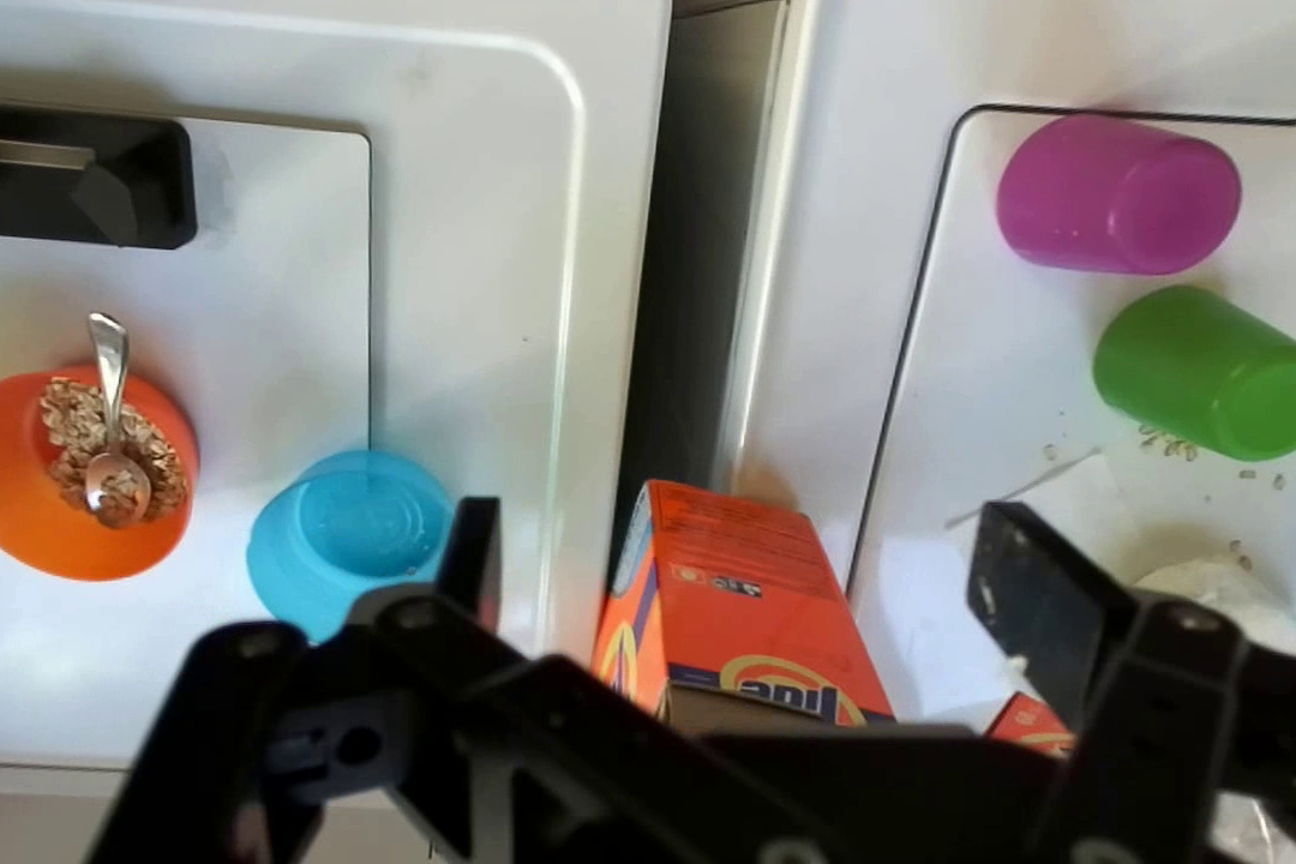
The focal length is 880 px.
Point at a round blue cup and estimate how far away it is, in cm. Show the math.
Pixel: (349, 532)
Edge pixels: (254, 589), (439, 485)
Apparent size = √((439 - 254)² + (589 - 485)²) = 212 px
Real size ≈ 11.5 cm
Depth = focal length · real size / apparent size = 880 · 11.5 / 212 = 47.7 cm
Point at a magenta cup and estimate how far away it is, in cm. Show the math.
Pixel: (1117, 190)
Edge pixels: (1110, 271), (1128, 121)
Apparent size = √((1128 - 1110)² + (271 - 121)²) = 151 px
Real size ≈ 6.9 cm
Depth = focal length · real size / apparent size = 880 · 6.9 / 151 = 40.2 cm
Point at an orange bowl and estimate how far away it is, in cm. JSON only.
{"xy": [3, 454], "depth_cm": 47.1}
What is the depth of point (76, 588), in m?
0.536
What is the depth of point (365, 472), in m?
0.482
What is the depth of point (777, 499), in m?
0.524
